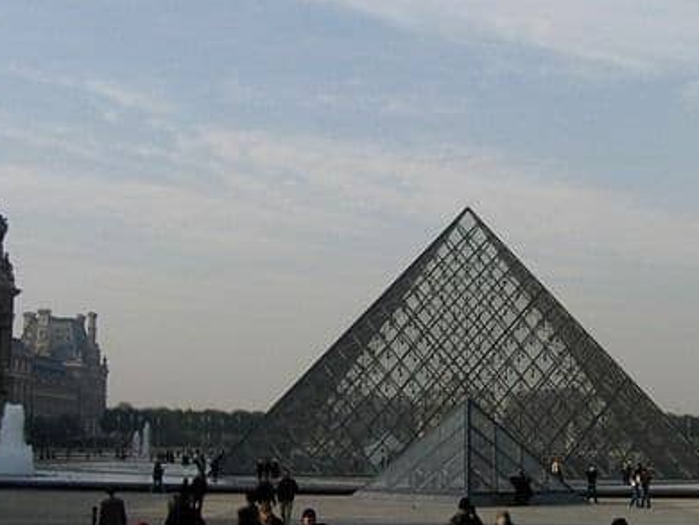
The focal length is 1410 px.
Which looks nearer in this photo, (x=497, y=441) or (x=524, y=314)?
(x=497, y=441)

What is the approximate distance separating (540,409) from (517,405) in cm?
71

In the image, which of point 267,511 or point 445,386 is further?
point 445,386

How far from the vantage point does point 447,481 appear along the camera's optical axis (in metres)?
27.9

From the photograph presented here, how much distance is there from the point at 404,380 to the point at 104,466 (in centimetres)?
2392

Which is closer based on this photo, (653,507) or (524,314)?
(653,507)

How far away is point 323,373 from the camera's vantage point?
120ft

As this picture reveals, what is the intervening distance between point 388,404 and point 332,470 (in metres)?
2.26

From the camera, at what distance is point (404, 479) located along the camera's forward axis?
28557mm

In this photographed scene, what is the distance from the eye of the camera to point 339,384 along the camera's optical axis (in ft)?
120

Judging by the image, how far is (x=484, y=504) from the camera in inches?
1055

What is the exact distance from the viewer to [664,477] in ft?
119

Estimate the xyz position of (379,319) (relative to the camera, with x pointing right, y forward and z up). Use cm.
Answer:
(80, 3754, -153)

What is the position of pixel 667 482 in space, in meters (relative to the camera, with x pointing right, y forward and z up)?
(8.38, 36.56, -5.82)

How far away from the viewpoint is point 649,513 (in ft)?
80.5

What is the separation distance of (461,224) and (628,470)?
9.52 metres

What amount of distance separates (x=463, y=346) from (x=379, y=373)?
2538 millimetres

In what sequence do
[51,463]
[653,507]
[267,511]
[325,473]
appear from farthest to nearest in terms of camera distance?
[51,463]
[325,473]
[653,507]
[267,511]

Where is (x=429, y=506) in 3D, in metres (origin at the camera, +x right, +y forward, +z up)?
(1.50, 26.35, -4.59)

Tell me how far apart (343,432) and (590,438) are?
639 cm

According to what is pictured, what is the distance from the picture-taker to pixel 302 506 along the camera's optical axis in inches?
1014

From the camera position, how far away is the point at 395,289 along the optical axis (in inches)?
1497

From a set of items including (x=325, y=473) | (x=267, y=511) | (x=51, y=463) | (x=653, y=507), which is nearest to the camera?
(x=267, y=511)
